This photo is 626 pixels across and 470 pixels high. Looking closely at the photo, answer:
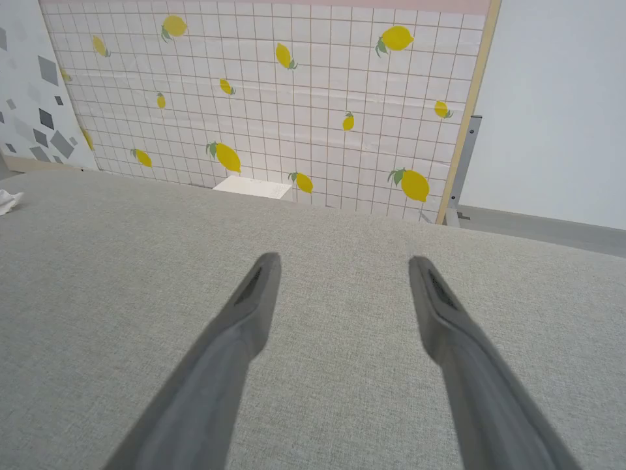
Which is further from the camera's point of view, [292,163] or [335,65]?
[292,163]

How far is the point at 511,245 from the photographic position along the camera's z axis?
1.280 ft

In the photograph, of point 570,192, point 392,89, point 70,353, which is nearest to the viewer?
point 70,353

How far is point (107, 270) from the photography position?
1.088 ft

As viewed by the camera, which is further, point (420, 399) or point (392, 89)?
point (392, 89)

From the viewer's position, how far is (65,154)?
1.251 metres

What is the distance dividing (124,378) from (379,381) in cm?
18.6

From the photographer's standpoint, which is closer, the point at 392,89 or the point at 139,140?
the point at 392,89

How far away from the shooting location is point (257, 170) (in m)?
1.032

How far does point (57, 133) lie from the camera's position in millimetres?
1203

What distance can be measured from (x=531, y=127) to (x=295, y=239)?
2.872ft

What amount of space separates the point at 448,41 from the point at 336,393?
0.775m

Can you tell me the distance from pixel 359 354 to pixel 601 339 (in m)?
0.224

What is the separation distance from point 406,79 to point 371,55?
102 millimetres

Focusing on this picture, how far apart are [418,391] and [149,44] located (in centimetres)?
108.4

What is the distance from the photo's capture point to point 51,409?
0.222m

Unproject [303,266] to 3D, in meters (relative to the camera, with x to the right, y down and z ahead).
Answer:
(-0.009, 0.033, 0.342)

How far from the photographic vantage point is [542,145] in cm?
88.9

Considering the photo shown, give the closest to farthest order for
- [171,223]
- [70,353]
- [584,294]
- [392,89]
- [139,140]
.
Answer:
1. [70,353]
2. [584,294]
3. [171,223]
4. [392,89]
5. [139,140]

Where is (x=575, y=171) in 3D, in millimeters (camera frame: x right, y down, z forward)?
(785, -190, 897)

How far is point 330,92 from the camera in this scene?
832 mm

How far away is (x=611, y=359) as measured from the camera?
0.250m

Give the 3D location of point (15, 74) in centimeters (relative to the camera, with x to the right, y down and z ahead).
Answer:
(-101.8, -54.8, 110.9)
